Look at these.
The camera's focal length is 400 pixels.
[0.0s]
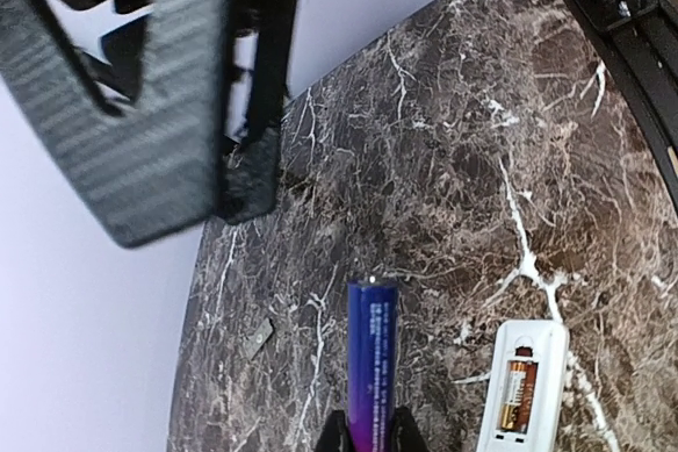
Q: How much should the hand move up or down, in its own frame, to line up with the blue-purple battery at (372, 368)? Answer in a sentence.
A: In gripper coordinates, the vertical delta from the gripper's pointing axis to the blue-purple battery at (372, 368) is 30mm up.
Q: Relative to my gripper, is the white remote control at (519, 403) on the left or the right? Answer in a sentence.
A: To center on the white remote control at (519, 403), the arm must translate right.
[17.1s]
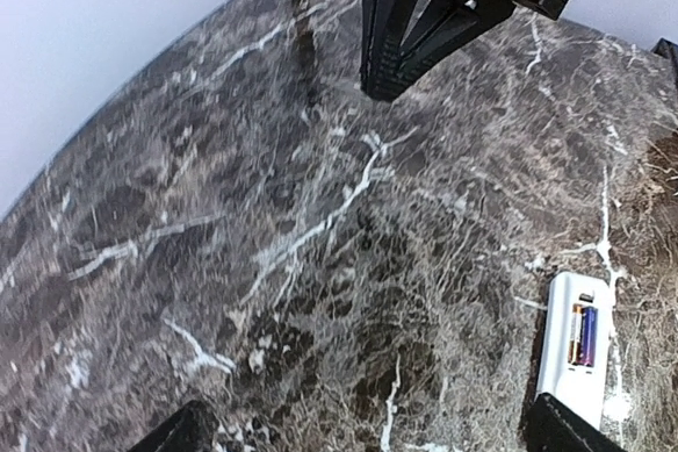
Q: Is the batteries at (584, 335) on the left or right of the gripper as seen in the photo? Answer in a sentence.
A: Relative to the gripper, the batteries at (584, 335) are on the right.
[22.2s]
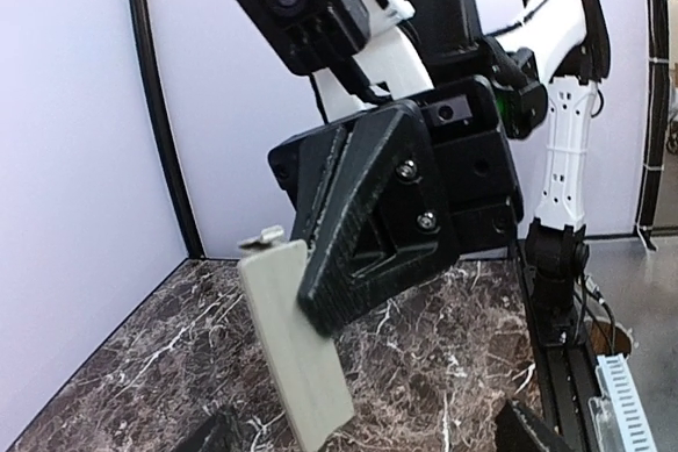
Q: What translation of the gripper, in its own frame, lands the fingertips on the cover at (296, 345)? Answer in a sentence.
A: The fingertips will meet the cover at (296, 345) after a gripper-frame move of 19mm to the left, 18mm up and 11mm forward.
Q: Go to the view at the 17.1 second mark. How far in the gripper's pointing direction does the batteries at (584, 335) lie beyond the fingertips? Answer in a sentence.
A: For the fingertips to be even with the batteries at (584, 335), the arm must advance 123mm.
